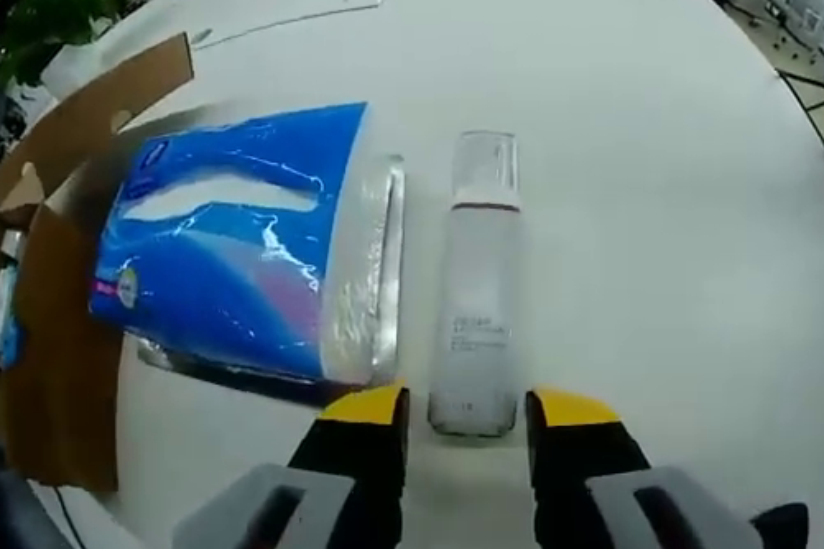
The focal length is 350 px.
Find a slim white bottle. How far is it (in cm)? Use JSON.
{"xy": [472, 401], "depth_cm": 10.0}
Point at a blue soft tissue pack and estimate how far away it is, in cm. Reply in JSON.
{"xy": [217, 281], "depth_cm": 8.3}
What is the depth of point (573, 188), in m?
0.17
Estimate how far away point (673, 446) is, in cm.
10.7
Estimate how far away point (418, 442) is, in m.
0.12
